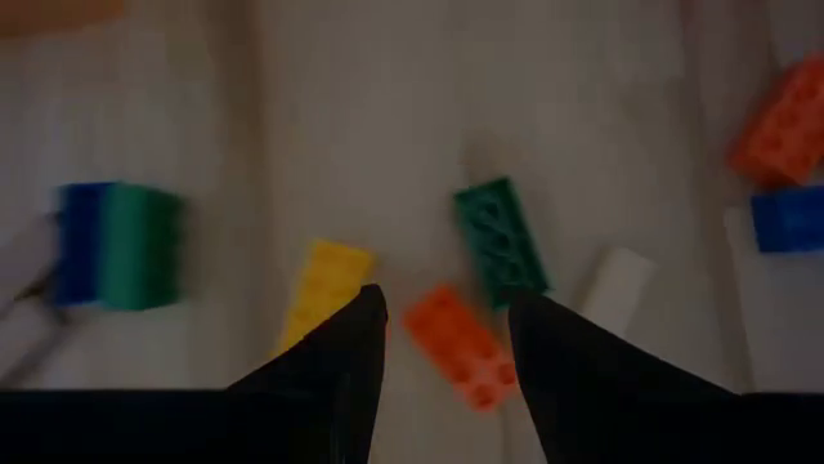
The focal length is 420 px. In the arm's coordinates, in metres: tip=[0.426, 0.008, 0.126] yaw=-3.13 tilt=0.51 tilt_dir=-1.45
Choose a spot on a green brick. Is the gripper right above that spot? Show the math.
Green brick: at (504, 241)
Where the gripper would land: (448, 304)
Error right in the picture: about 0.028 m
Error up in the picture: about 0.032 m
Picture right, in the arm's axes = (cos(yaw), sin(yaw)) = (cos(-3.13), sin(-3.13)) = (-1.000, -0.012)
Picture up, in the arm's axes = (-sin(yaw), cos(yaw)) = (0.012, -1.000)
Move = error right * picture right + error up * picture up = 0.028 * (-1.000, -0.012) + 0.032 * (0.012, -1.000) = (-0.028, -0.032) m
Target = tip + move = (0.426, 0.008) + (-0.028, -0.032) = (0.398, -0.024) m
Length of the move = sqrt((-0.028)^2 + (-0.032)^2) = 0.043 m
Lined up (within 0.02 m)? 0.043 >= 0.02, so no
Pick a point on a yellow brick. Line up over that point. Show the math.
Yellow brick: at (327, 290)
Where the gripper would land: (448, 304)
Error right in the picture: about -0.062 m
Error up in the picture: about 0.008 m
Picture right, in the arm's axes = (cos(yaw), sin(yaw)) = (cos(-3.13), sin(-3.13)) = (-1.000, -0.012)
Picture up, in the arm's axes = (-sin(yaw), cos(yaw)) = (0.012, -1.000)
Move = error right * picture right + error up * picture up = -0.062 * (-1.000, -0.012) + 0.008 * (0.012, -1.000) = (0.062, -0.007) m
Target = tip + move = (0.426, 0.008) + (0.062, -0.007) = (0.488, 0.001) m
Length of the move = sqrt(0.062^2 + (-0.007)^2) = 0.062 m
Lined up before the move (within 0.02 m)? 0.062 >= 0.02, so no
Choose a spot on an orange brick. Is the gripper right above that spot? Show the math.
Orange brick: at (460, 347)
Where the gripper would land: (448, 304)
Error right in the picture: about 0.006 m
Error up in the picture: about -0.021 m
Picture right, in the arm's axes = (cos(yaw), sin(yaw)) = (cos(-3.13), sin(-3.13)) = (-1.000, -0.012)
Picture up, in the arm's axes = (-sin(yaw), cos(yaw)) = (0.012, -1.000)
Move = error right * picture right + error up * picture up = 0.006 * (-1.000, -0.012) + (-0.021) * (0.012, -1.000) = (-0.006, 0.021) m
Target = tip + move = (0.426, 0.008) + (-0.006, 0.021) = (0.420, 0.029) m
Length of the move = sqrt((-0.006)^2 + 0.021^2) = 0.022 m
Lined up (within 0.02 m)? 0.022 >= 0.02, so no
